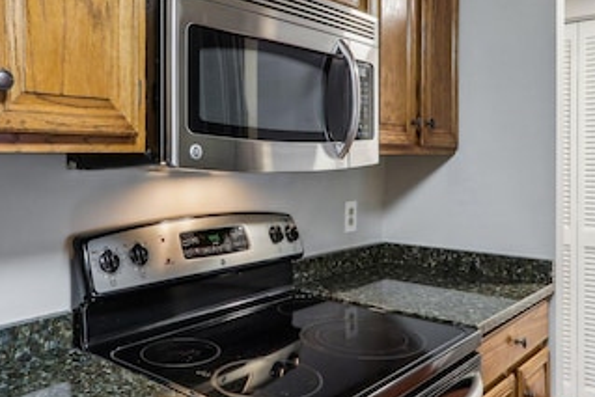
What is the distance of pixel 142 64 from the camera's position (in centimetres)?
108

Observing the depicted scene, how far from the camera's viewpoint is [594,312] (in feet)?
10.7

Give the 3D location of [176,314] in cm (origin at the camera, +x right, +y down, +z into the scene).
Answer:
(-32, 30, 152)

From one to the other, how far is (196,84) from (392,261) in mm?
1608

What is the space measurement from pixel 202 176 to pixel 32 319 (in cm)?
63

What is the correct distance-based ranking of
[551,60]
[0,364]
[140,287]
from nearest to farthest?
[0,364] → [140,287] → [551,60]

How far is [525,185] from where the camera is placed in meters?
2.23

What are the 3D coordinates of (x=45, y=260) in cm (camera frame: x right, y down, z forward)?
(-58, 14, 129)

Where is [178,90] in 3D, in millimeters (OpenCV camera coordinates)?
(-229, -207, 1080)

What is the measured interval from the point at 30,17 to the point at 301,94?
0.67 meters

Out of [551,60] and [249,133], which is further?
[551,60]

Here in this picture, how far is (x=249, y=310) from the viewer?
5.70 ft

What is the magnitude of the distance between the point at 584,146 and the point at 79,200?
2.73 m

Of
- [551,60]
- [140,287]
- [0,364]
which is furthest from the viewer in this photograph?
[551,60]

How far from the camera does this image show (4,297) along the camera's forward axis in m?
1.22

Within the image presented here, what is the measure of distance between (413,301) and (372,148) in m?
0.55

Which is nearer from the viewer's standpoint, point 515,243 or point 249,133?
point 249,133

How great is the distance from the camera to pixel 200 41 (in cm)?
112

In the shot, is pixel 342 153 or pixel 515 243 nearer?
pixel 342 153

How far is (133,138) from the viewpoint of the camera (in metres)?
1.08

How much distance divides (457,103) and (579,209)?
51.5 inches

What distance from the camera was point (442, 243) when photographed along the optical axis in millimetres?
2427

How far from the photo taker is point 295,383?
1.24 m
